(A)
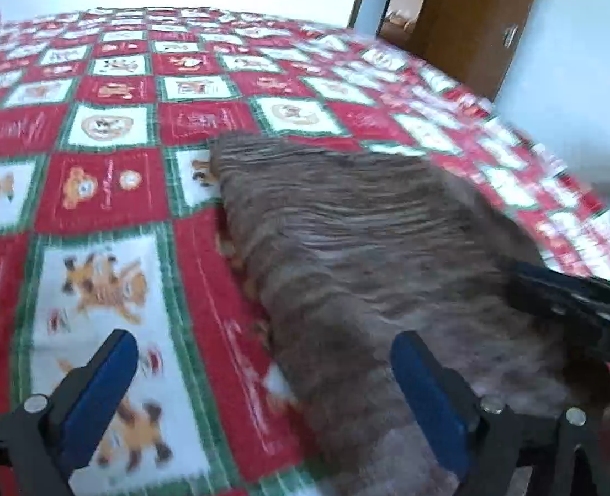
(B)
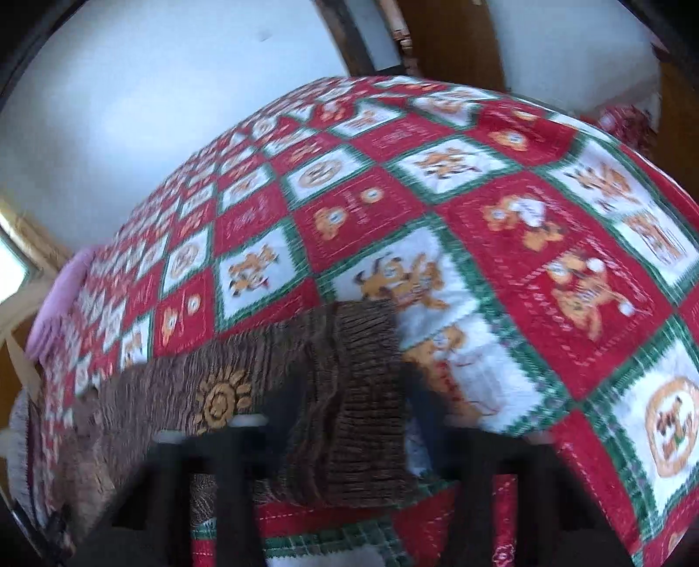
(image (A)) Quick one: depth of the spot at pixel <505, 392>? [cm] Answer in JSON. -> {"result_cm": 15.4}
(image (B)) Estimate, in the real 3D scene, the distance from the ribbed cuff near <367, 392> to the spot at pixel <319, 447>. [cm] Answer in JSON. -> {"result_cm": 3.4}
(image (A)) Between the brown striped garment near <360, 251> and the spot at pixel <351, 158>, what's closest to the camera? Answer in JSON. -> {"result": "brown striped garment near <360, 251>"}
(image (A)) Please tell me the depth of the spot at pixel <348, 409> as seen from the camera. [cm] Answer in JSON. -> {"result_cm": 12.9}
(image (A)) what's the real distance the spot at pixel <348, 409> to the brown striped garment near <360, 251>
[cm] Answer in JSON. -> {"result_cm": 10.0}
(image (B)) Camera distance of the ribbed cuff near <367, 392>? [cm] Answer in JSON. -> {"result_cm": 11.6}
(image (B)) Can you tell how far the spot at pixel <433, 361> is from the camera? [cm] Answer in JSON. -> {"result_cm": 12.3}
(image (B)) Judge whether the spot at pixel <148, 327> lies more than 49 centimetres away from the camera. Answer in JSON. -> {"result": false}
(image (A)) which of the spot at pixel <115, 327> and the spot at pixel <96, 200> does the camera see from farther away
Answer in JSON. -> {"result": "spot at pixel <96, 200>"}
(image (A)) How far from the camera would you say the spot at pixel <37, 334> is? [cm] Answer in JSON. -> {"result_cm": 12.5}
